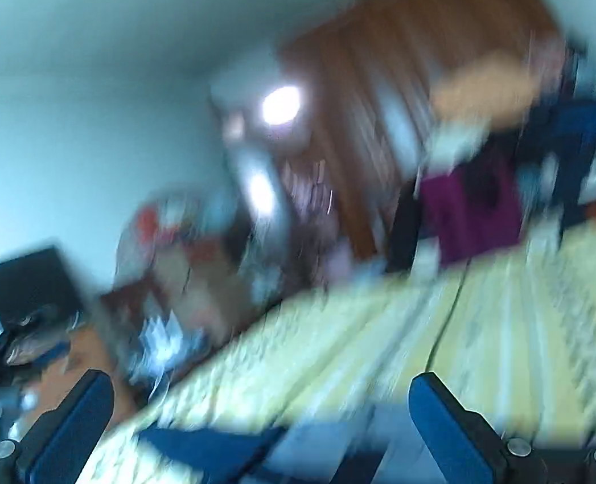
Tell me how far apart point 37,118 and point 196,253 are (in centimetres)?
136.9

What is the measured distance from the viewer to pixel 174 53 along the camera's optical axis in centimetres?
223.2

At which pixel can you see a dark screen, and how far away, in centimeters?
(3, 292), 121.1 centimeters

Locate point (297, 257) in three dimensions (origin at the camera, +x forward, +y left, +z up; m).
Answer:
(2.634, 0.004, -0.113)

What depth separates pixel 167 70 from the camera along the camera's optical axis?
7.941ft

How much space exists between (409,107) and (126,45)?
1.848m

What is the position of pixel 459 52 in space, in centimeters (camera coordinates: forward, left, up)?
(158.3, -90.9, 105.9)

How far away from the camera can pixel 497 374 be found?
59.2 cm

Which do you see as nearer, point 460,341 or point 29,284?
point 460,341

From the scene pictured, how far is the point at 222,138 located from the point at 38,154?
146.0 cm

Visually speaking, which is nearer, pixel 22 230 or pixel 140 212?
pixel 22 230

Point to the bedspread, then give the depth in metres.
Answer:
(550,325), 0.648 metres

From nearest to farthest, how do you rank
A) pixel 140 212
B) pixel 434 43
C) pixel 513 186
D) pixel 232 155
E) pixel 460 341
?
pixel 460 341 < pixel 513 186 < pixel 434 43 < pixel 140 212 < pixel 232 155

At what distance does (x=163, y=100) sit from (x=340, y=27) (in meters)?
1.447

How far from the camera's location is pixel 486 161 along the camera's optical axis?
1.294 meters

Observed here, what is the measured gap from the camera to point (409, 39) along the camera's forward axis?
1.696 meters

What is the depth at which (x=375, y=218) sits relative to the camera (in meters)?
2.085

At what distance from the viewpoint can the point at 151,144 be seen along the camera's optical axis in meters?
2.261

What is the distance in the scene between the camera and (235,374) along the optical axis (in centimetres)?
99.8
